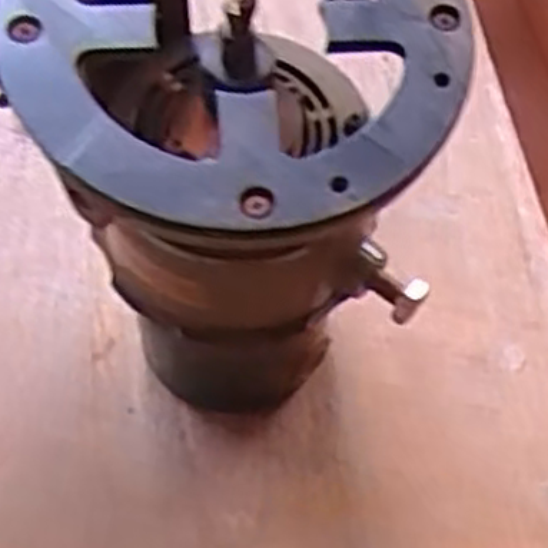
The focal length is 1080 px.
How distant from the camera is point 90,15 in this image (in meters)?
0.365

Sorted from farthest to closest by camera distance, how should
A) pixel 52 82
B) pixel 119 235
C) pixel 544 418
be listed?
pixel 544 418 → pixel 119 235 → pixel 52 82

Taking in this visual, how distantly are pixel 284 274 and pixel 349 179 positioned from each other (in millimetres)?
77

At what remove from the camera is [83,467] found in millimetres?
531

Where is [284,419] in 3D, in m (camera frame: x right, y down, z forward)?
(0.005, 0.074, 0.544)

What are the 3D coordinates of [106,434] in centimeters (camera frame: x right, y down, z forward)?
(-8.4, 8.1, 53.9)

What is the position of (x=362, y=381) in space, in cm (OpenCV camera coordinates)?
(4.6, 5.6, 55.4)

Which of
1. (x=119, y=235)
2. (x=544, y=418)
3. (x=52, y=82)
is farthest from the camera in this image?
(x=544, y=418)

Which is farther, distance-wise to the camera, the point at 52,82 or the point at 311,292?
the point at 311,292

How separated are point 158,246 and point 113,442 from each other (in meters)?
0.171

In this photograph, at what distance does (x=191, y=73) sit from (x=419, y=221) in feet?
0.706

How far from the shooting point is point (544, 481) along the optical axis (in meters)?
0.533

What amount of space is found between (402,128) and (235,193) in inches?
2.33

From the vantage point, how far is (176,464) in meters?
0.534

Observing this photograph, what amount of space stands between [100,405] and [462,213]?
231 millimetres

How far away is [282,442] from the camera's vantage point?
0.539m

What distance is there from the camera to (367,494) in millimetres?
526

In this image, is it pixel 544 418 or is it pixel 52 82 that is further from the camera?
pixel 544 418

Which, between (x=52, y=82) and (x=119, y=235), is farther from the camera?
(x=119, y=235)

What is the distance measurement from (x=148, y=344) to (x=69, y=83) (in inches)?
8.69

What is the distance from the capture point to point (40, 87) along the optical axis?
355 millimetres

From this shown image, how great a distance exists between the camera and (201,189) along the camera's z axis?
33.6cm

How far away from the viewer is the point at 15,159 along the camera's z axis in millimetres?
609
